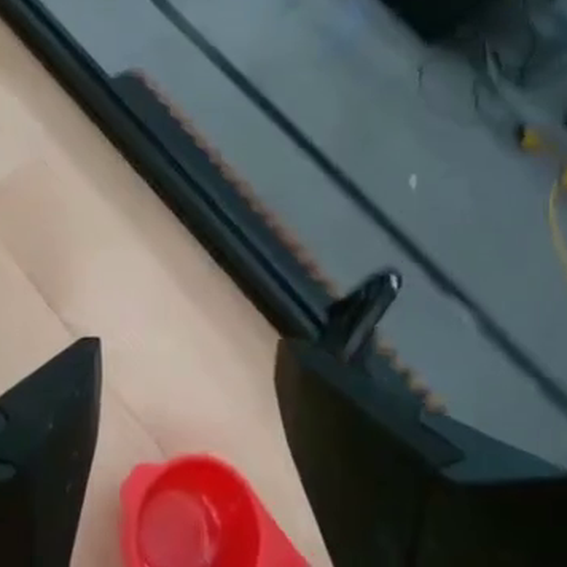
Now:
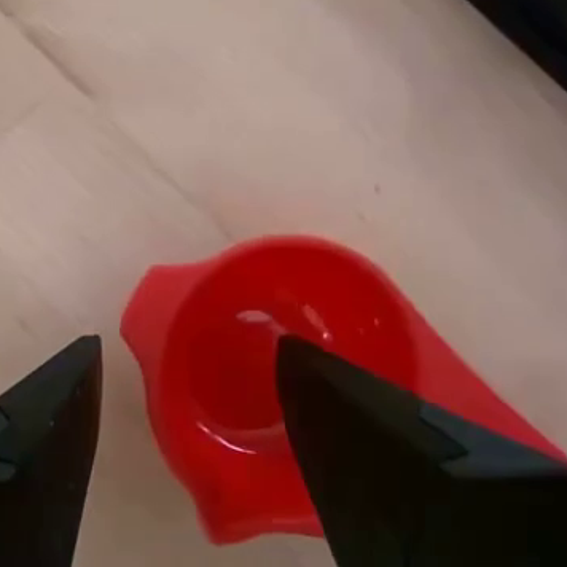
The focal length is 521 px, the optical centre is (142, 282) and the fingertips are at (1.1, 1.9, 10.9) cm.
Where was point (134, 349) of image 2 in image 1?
[123, 512]
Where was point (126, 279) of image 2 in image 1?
[111, 474]
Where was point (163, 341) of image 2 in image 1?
[136, 511]
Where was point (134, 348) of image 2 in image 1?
[124, 510]
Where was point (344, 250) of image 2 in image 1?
[226, 466]
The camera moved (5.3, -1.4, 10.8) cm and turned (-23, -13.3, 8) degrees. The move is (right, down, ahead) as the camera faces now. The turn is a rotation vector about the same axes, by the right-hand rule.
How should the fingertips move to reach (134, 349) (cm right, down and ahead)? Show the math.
Same point in image 1: (123, 512)
Lens distortion: small
Without the rotation = (123, 512) rotated by (23, 13.3, -8) degrees = (259, 284)
Parallax in x = 259 − 134 = 125 px
Pixels from centre = 259 − 142 = 117 px
Depth = (focal length × move right − pixels from centre × move ahead) / parallax = (521 × 5.3 − 117 × 10.8) / 125 = (2761.3 − 1263.6) / 125 = 1497.7 / 125 = 12.0 cm
Right of the camera = (x − centre x) × depth / focal length = (134 − 142) × 12.0 / 521 = -0.2 cm
Down from the camera = (y − centre y) × depth / focal length = (349 − 282) × 12.0 / 521 = 1.5 cm
Offset = (right, down, depth) − fingertips = (-0.2, 1.5, 12.0) − (1.1, 1.9, 10.9) = (-1.3, -0.4, 1.1) cm
Between the fingers? maybe
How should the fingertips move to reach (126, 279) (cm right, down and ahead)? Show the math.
Same point in image 1: (111, 474)
Lens distortion: small
Without the rotation = (111, 474) rotated by (23, 13.3, -8) degrees = (244, 252)
Parallax in x = 244 − 126 = 118 px
Pixels from centre = 244 − 142 = 102 px
Depth = (focal length × move right − pixels from centre × move ahead) / parallax = (521 × 5.3 − 102 × 10.8) / 118 = (2761.3 − 1101.6) / 118 = 1659.7 / 118 = 14.1 cm
Right of the camera = (x − centre x) × depth / focal length = (126 − 142) × 14.1 / 521 = -0.4 cm
Down from the camera = (y − centre y) × depth / focal length = (279 − 282) × 14.1 / 521 = -0.1 cm
Offset = (right, down, depth) − fingertips = (-0.4, -0.1, 14.1) − (1.1, 1.9, 10.9) = (-1.5, -2.0, 3.2) cm
Between the fingers? no
